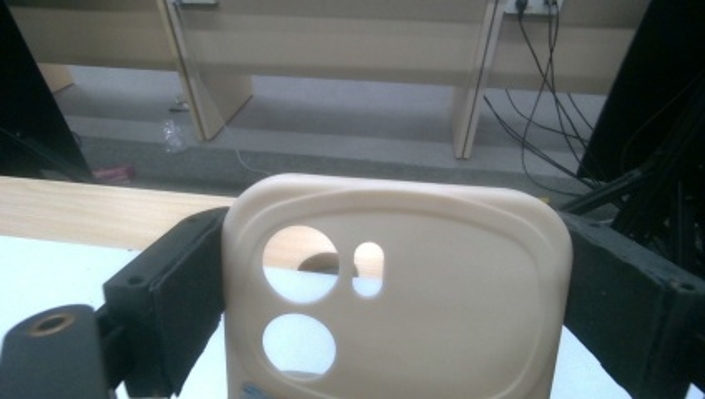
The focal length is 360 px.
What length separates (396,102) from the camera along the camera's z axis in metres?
2.07

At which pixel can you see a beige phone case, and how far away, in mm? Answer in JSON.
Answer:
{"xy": [433, 318], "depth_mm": 74}

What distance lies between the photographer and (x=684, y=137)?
889mm

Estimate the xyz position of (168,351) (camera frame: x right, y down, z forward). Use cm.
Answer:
(-3.2, 2.6, 6.2)

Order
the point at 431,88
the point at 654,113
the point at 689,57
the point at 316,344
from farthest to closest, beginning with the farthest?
the point at 431,88 > the point at 654,113 > the point at 689,57 > the point at 316,344

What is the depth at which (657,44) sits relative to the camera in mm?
877

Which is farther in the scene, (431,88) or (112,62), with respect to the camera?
(431,88)

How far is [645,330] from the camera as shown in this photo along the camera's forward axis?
0.204 ft

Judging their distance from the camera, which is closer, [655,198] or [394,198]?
[394,198]

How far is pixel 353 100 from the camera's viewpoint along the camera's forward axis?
81.94 inches

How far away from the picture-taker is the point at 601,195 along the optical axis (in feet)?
3.47

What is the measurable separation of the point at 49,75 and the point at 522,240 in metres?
2.90

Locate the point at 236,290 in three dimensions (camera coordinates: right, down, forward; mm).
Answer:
(-25, 20, 80)

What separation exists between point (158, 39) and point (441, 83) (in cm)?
115.6

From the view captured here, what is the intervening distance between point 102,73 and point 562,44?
268.5cm

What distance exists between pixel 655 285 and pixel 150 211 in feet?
1.22

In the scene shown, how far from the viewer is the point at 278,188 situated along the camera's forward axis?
2.91 inches

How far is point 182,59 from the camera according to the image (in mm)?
1473
